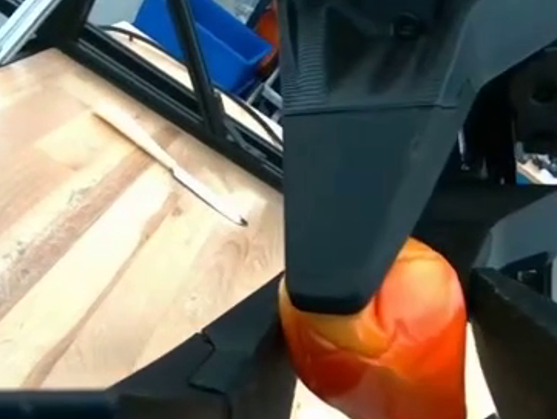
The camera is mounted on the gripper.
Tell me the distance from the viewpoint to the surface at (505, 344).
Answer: Roughly 8.3 centimeters
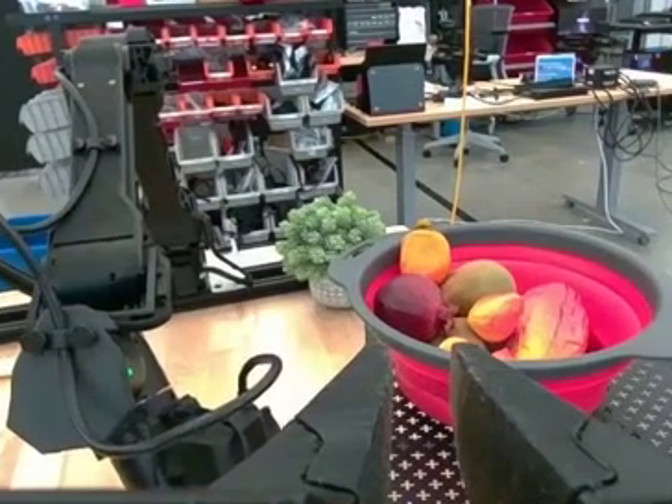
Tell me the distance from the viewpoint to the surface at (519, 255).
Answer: Roughly 46.3 centimeters
